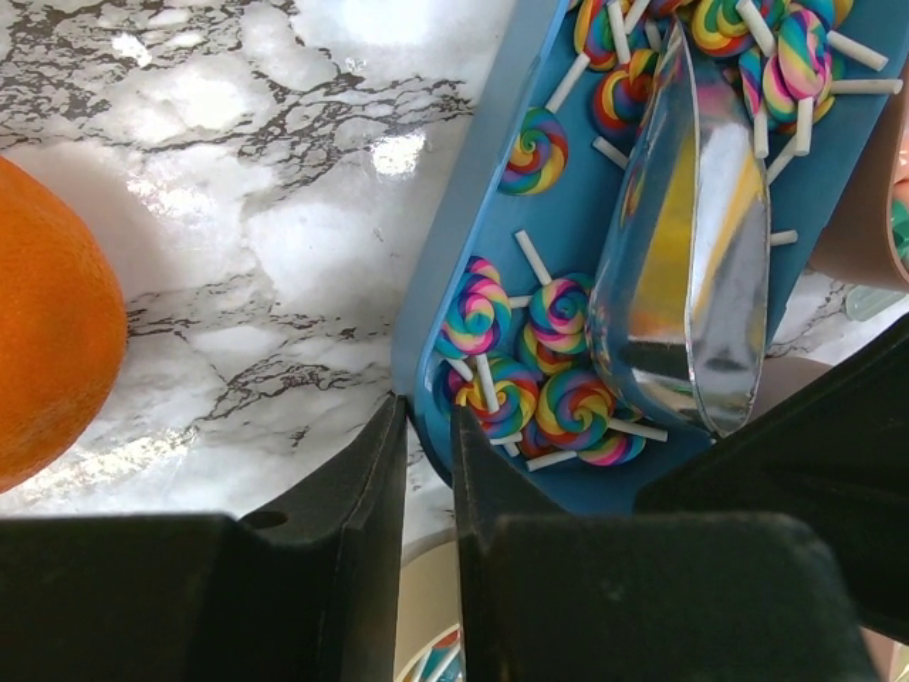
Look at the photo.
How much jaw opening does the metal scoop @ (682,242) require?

Looks like 41 millimetres.

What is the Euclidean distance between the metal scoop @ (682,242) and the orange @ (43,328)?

The distance is about 135 millimetres.

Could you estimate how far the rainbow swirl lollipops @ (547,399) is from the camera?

I'd estimate 170 millimetres.

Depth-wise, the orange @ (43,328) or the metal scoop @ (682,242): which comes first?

The orange sits closer.

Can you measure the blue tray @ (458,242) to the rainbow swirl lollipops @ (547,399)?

That's roughly 59 millimetres.

